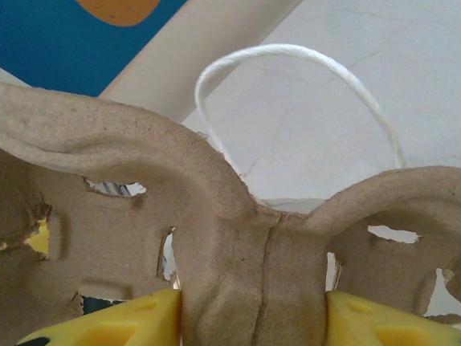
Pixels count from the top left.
Gripper-to-pulp carrier at pixel (x=250, y=256) alignment offset, please. Use a full sentence. -> The end effector points straight at the pulp carrier at pixel (x=250, y=256) after shifting 0 cm to the left and 2 cm up.
